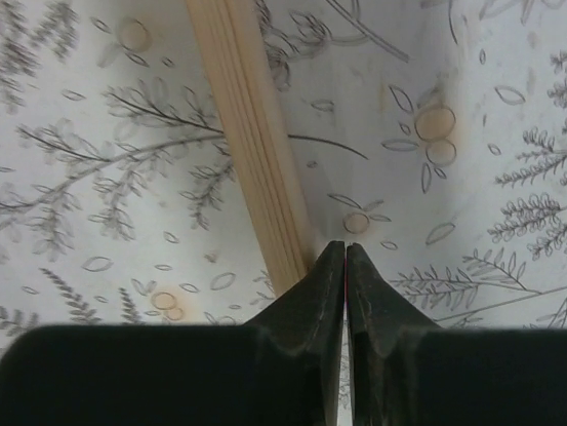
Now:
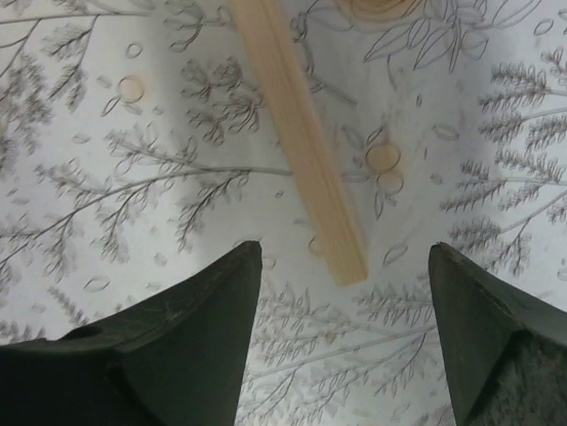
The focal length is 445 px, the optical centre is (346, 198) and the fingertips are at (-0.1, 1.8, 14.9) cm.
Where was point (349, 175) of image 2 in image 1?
[394, 143]
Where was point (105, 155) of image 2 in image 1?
[103, 115]
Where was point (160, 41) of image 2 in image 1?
out of view
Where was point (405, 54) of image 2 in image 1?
out of view
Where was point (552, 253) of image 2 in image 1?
out of view
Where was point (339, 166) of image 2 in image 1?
[383, 133]
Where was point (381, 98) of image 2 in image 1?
[439, 52]
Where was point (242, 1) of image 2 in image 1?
out of view
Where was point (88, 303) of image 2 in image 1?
[88, 285]
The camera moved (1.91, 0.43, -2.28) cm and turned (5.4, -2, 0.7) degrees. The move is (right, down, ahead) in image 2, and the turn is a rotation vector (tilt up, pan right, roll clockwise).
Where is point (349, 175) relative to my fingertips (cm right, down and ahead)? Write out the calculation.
In image 1: (394, 143)
Lens distortion: small
Corrected for the turn = (394, 143) rotated by (-5.4, 2, -0.7) degrees = (409, 184)
Parallax in x = 409 − 349 = 60 px
Pixels from centre = 409 − 346 = 63 px
Depth = (focal length × move right − pixels from centre × move ahead) ÷ parallax = (445 × 1.91 − 63 × (-2.28)) ÷ 60 = (849.95 − (-143.64)) ÷ 60 = 993.59 ÷ 60 = 16.6 cm
Right of the camera = (x − centre x) × depth ÷ focal length = (349 − 346) × 16.6 ÷ 445 = 0.1 cm
Down from the camera = (y − centre y) × depth ÷ focal length = (175 − 198) × 16.6 ÷ 445 = -0.9 cm
From the fingertips = (right, down, depth) − fingertips = (0.1, -0.9, 16.6) − (-0.1, 1.8, 14.9) = (0.2, -2.7, 1.7) cm
Would the fingertips close on that exact spot? no
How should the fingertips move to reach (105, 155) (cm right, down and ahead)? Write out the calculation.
In image 1: (103, 115)
Lens distortion: small
Corrected for the turn = (103, 115) rotated by (-5.4, 2, -0.7) degrees = (125, 162)
Parallax in x = 125 − 105 = 20 px
Pixels from centre = 125 − 346 = -221 px
Depth = (focal length × move right − pixels from centre × move ahead) ÷ parallax = (445 × 1.91 − (-221) × (-2.28)) ÷ 20 = (849.95 − 503.88) ÷ 20 = 346.07 ÷ 20 = 17.3 cm
Right of the camera = (x − centre x) × depth ÷ focal length = (105 − 346) × 17.3 ÷ 445 = -9.4 cm
Down from the camera = (y − centre y) × depth ÷ focal length = (155 − 198) × 17.3 ÷ 445 = -1.7 cm
From the fingertips = (right, down, depth) − fingertips = (-9.4, -1.7, 17.3) − (-0.1, 1.8, 14.9) = (-9.3, -3.5, 2.4) cm
Would the fingertips close on that exact spot? no
